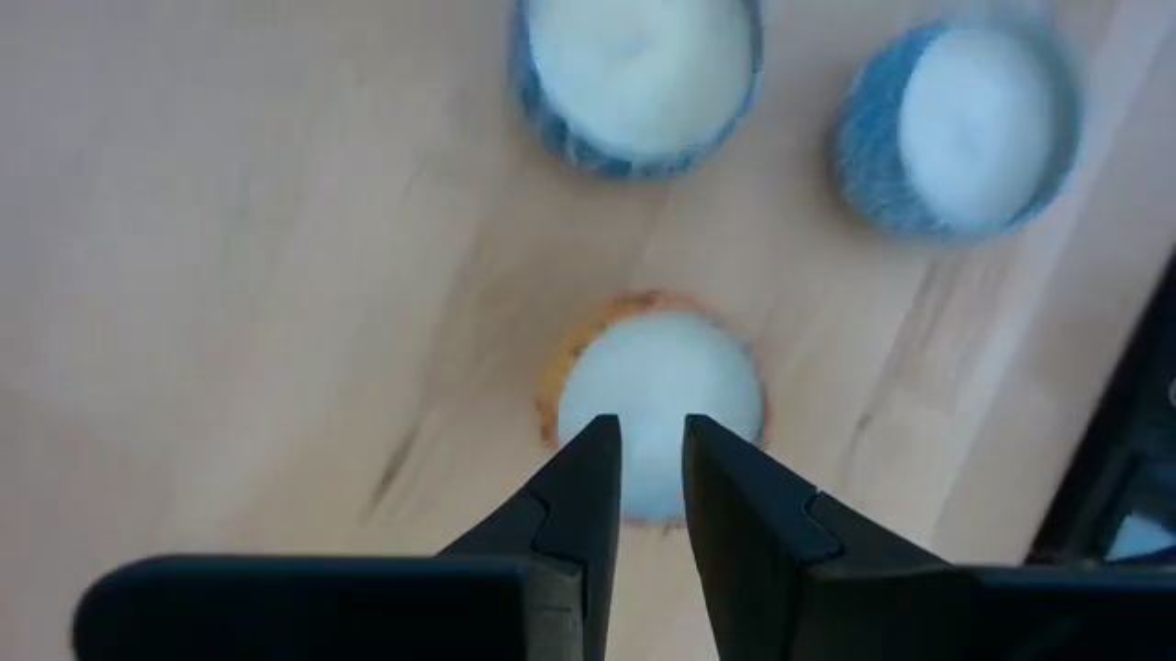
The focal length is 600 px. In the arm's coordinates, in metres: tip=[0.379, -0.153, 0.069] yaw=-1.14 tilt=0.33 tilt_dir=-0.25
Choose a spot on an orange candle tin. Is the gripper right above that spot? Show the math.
Orange candle tin: pixel (656, 390)
Where the gripper would land: (606, 402)
Gap right in the image: about 0.013 m
Gap up in the image: about 0.002 m
Image right, in the arm's axes = (cos(yaw), sin(yaw)) = (cos(-1.14), sin(-1.14)) = (0.418, -0.909)
Image up, in the arm's axes = (-sin(yaw), cos(yaw)) = (0.909, 0.418)
Move = gap right * image right + gap up * image up = 0.013 * (0.418, -0.909) + 0.002 * (0.909, 0.418) = (0.007, -0.011) m
New position = tip + move = (0.379, -0.153) + (0.007, -0.011) = (0.386, -0.164) m
Distance to move = sqrt(0.007^2 + (-0.011)^2) = 0.013 m
Lined up (within 0.02 m)? 0.013 < 0.02, so yes
